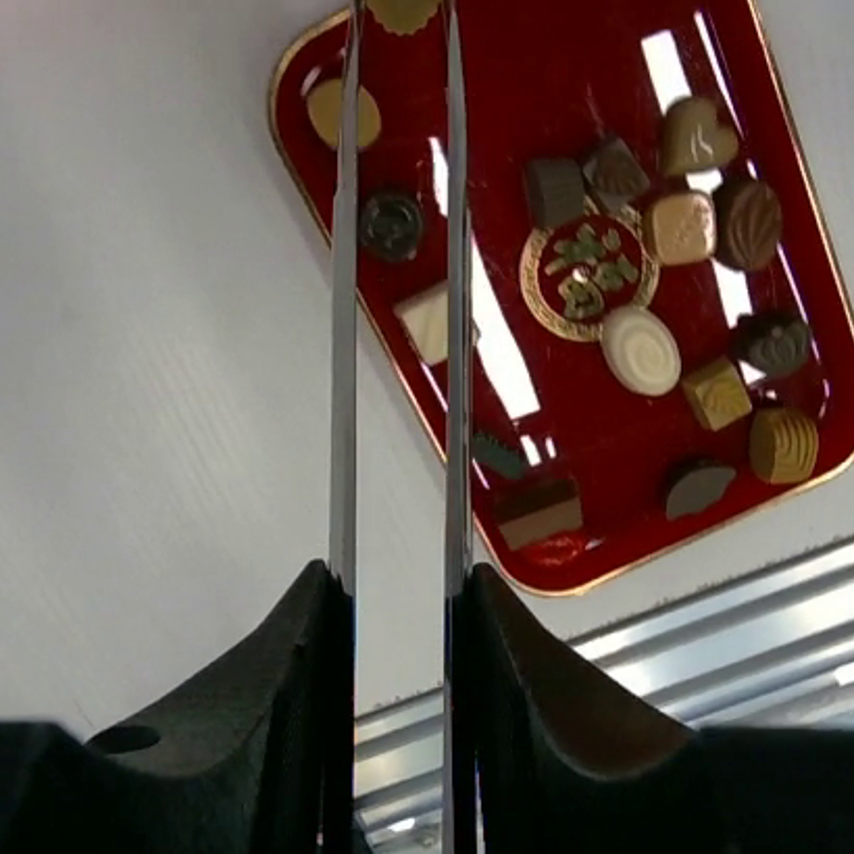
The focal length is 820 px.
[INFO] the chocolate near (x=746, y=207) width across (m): 0.024
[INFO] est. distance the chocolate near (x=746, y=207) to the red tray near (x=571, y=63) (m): 0.082
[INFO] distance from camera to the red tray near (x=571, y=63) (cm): 29.2
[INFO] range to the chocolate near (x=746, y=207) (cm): 29.9
